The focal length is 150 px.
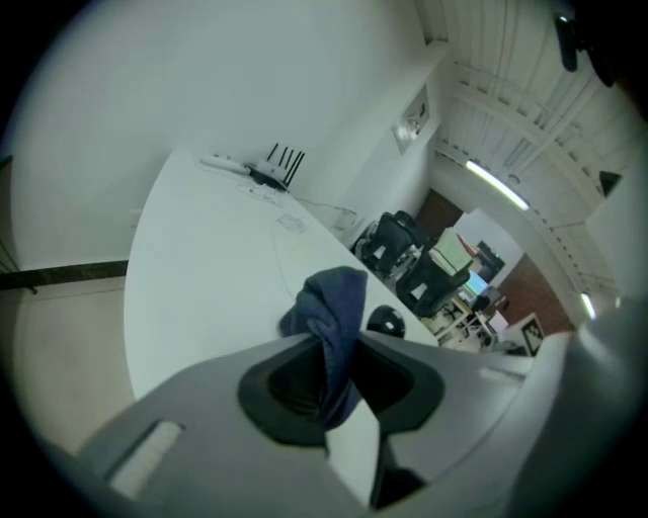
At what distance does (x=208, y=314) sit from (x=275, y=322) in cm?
9.0

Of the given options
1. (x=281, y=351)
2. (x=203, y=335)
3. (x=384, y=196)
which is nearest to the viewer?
(x=281, y=351)

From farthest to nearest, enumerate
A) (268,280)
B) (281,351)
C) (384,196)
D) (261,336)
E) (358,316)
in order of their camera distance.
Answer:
(384,196) > (268,280) > (261,336) > (358,316) > (281,351)

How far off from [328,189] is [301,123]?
562mm

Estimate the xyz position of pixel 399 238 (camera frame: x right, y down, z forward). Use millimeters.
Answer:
(795, -209, 1670)

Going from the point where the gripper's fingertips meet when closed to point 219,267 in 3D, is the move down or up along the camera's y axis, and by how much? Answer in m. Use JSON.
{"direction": "up", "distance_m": 0.036}

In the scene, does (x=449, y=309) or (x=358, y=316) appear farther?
(x=449, y=309)

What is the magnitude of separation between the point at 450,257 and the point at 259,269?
1376mm

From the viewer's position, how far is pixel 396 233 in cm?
166.7

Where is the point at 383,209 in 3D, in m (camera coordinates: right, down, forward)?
(0.730, -0.645, 2.007)

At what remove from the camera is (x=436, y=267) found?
1254 millimetres

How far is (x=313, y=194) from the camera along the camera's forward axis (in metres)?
1.172

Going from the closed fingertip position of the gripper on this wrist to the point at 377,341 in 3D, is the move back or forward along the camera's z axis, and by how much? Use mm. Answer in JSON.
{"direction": "back", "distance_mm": 27}

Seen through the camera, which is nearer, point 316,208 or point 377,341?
point 377,341

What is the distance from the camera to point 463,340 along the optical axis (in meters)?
1.887

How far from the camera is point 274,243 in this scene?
353 millimetres

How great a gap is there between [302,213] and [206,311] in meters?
0.555

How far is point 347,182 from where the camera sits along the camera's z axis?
3.769 feet

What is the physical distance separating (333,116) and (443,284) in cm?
160.5

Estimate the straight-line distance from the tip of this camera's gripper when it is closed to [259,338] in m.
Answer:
0.123

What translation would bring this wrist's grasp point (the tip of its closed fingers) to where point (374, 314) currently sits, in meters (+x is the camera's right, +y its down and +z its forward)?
(0.044, 0.016, 0.061)

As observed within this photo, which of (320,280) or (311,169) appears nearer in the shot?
(320,280)

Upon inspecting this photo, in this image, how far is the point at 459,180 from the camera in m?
2.502

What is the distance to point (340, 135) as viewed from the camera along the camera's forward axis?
96.8 centimetres

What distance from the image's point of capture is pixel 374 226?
6.866ft

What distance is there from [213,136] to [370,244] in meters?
1.787

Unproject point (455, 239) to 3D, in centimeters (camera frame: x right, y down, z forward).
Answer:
(104.0, -14.2, 106.5)
